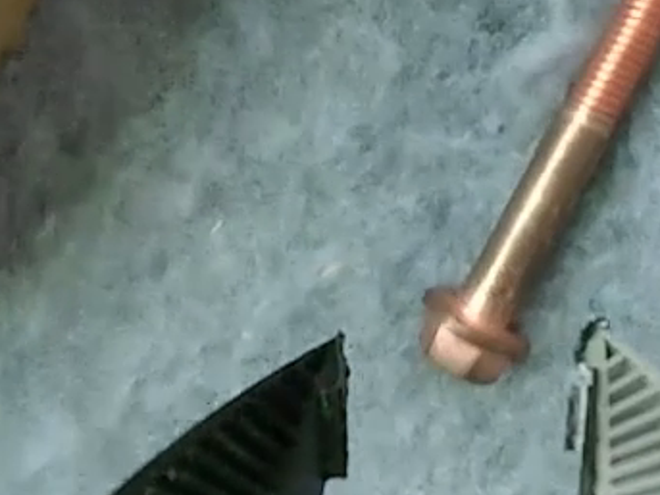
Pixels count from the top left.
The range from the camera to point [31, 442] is 17.8 centimeters.
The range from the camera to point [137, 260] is 16.4 centimeters.
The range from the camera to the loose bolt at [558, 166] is 13.9 centimeters.
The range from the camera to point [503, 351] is 14.6 centimeters.
